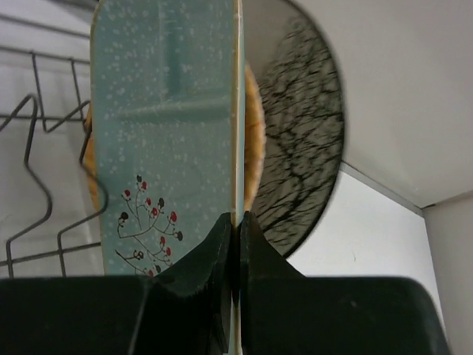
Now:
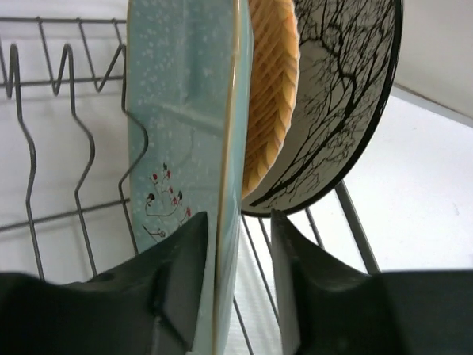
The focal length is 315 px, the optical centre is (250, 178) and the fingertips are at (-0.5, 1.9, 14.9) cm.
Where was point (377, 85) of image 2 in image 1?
[321, 193]
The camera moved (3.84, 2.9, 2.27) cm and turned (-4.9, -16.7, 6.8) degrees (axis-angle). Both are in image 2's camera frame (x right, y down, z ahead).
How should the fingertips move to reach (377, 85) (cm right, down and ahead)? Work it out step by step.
Same point in image 1: (321, 193)
Lens distortion: small
With the camera's turn undone = (321, 193) rotated by (4.9, 16.7, -6.8) degrees = (427, 151)
Disparity in y = 151 − 85 = 66 px
Pixels from centre = 151 − 178 = -27 px
Depth = (focal length × move down − pixels from centre × move ahead) ÷ disparity = (315 × 2.9 − (-27) × 2.27) ÷ 66 = (913.5 − (-61.29)) ÷ 66 = 974.79 ÷ 66 = 14.8 cm
Right of the camera = (x − centre x) × depth ÷ focal length = (377 − 250) × 14.8 ÷ 315 = 6.0 cm
Down from the camera = (y − centre y) × depth ÷ focal length = (85 − 178) × 14.8 ÷ 315 = -4.4 cm
Offset = (right, down, depth) − fingertips = (6.0, -4.4, 14.8) − (-0.5, 1.9, 14.9) = (6.5, -6.3, -0.1) cm
Between the fingers? no
